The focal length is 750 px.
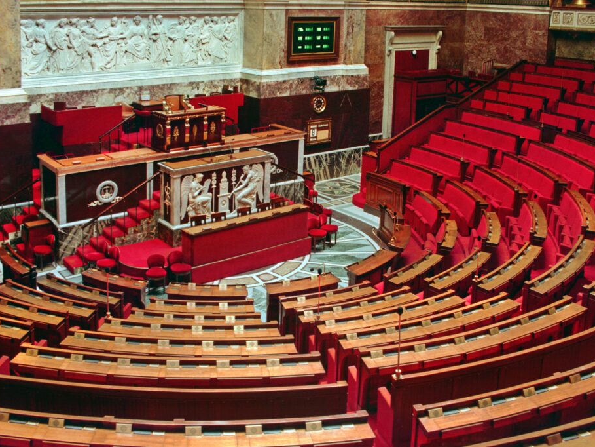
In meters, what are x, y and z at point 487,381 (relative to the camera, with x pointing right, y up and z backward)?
(1.26, -1.04, -4.96)

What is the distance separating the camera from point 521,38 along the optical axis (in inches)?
588

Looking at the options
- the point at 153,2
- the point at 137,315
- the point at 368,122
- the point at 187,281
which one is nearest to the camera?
the point at 137,315

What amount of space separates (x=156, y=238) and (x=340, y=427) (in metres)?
6.32

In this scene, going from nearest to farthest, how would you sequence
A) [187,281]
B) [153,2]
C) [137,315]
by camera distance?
[137,315] → [187,281] → [153,2]

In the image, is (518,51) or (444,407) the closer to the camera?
(444,407)

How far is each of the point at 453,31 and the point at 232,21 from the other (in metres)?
5.27

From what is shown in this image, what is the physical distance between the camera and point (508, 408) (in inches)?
174

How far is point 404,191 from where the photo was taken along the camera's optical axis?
11283 millimetres

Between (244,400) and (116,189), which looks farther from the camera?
(116,189)

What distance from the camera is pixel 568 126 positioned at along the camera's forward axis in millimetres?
11574

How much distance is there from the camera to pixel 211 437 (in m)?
4.25

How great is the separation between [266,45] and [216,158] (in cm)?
330

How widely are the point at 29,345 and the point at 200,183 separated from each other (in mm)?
4938

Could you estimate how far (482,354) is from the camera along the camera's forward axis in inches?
207

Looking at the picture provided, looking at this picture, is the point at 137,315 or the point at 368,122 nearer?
the point at 137,315

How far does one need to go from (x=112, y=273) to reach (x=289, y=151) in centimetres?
428

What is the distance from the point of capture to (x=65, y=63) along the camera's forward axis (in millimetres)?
11159

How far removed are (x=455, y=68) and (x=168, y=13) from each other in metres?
6.69

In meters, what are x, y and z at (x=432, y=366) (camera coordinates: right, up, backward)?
(0.92, -0.98, -5.16)

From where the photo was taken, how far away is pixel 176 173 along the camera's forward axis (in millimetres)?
9852

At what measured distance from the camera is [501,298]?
6.43 m

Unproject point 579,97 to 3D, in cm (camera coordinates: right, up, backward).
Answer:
(469, 209, -1247)
